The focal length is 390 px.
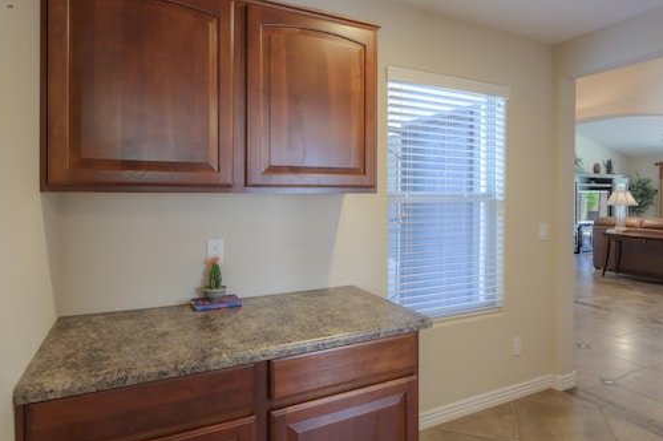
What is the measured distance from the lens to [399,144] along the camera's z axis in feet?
7.40

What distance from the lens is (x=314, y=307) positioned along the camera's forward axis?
1702mm

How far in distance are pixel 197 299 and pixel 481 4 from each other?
2.18 meters

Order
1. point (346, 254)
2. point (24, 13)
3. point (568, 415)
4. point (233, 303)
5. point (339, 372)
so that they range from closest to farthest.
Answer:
1. point (24, 13)
2. point (339, 372)
3. point (233, 303)
4. point (346, 254)
5. point (568, 415)

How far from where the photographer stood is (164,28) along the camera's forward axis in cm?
136

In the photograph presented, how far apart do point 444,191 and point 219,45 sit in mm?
1575

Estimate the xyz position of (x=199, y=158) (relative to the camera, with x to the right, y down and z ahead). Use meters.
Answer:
(-0.48, -0.22, 1.42)

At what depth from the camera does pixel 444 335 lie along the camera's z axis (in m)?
2.44

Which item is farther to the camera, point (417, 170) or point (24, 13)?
point (417, 170)

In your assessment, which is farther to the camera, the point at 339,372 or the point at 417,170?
the point at 417,170

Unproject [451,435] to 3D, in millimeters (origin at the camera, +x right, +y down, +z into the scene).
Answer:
(706, 1266, 2333)

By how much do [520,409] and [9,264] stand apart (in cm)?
285

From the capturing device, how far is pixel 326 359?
137cm

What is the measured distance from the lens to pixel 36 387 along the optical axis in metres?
0.99

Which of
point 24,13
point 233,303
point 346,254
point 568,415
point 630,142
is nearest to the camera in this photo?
point 24,13

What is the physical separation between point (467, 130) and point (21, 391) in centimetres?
246

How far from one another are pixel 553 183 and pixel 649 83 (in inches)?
165

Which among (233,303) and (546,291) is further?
(546,291)

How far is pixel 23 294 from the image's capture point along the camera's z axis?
1040 mm

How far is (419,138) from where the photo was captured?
2323mm

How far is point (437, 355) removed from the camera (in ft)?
7.93

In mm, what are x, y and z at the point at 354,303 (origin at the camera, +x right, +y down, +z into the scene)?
(102, 373, 1769)

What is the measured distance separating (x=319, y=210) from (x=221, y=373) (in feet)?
3.26
